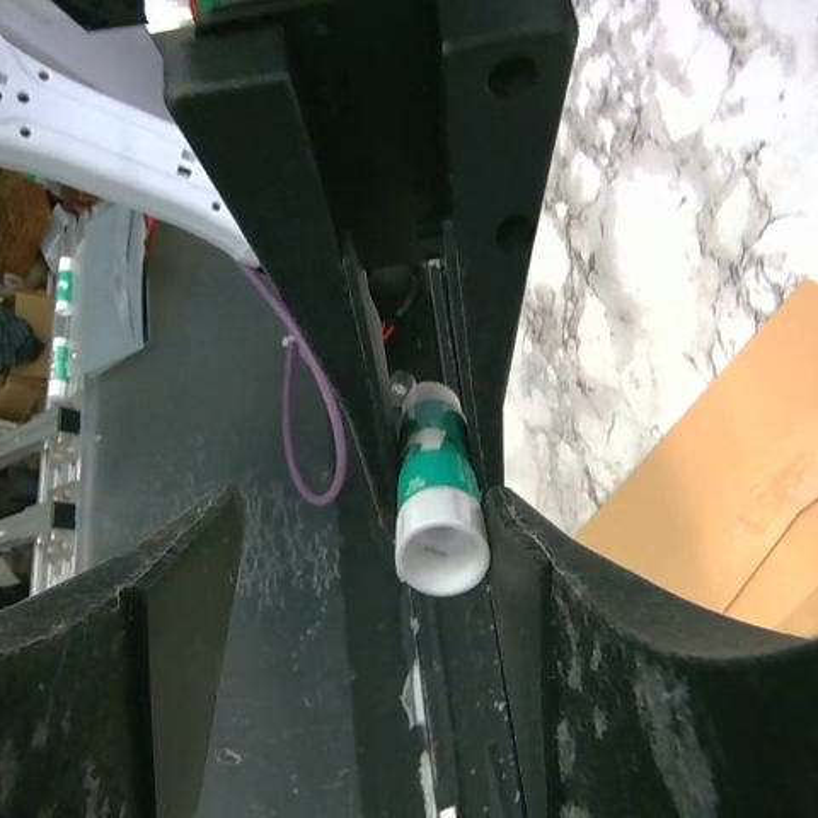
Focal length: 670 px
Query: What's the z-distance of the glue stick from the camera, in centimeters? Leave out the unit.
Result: 14.2
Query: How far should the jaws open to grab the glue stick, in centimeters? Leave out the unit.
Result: 1.8
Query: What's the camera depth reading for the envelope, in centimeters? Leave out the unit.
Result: 36.1
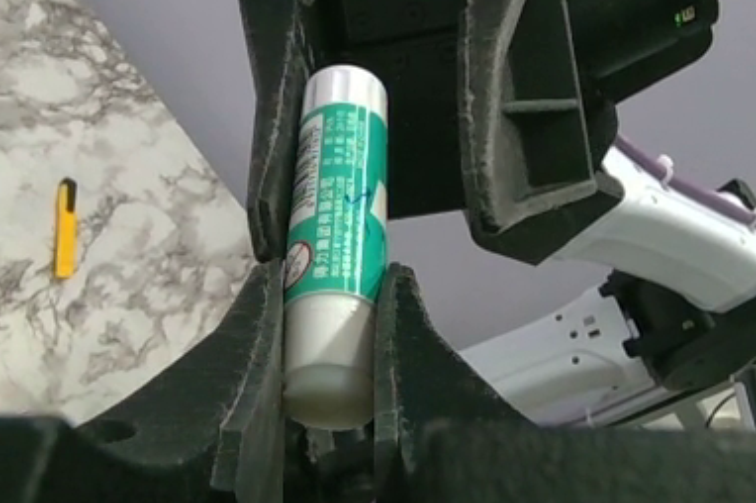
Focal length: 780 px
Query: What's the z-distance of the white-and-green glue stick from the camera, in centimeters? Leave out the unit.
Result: 14.7
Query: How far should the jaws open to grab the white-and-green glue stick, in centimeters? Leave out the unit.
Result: 1.8
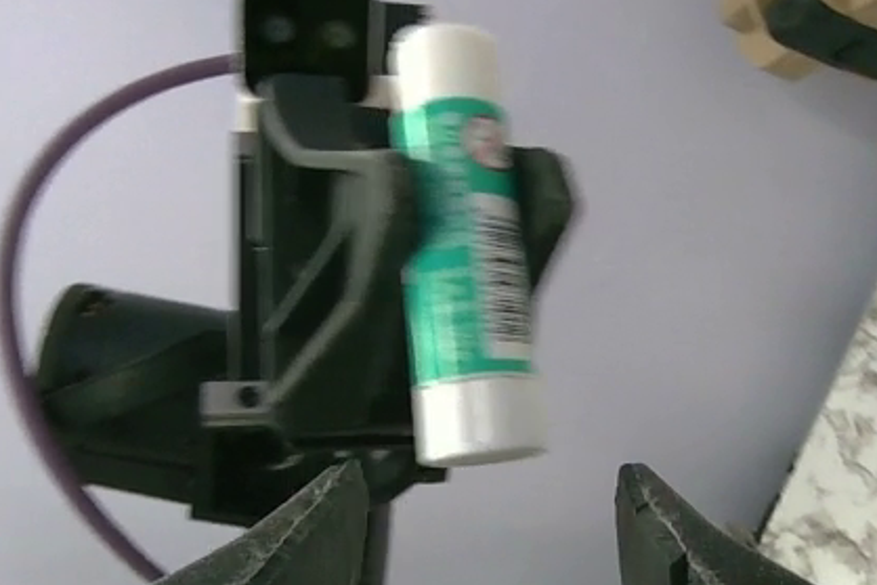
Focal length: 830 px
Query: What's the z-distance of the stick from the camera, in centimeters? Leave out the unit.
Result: 12.9
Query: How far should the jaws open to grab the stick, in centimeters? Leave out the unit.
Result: 1.7
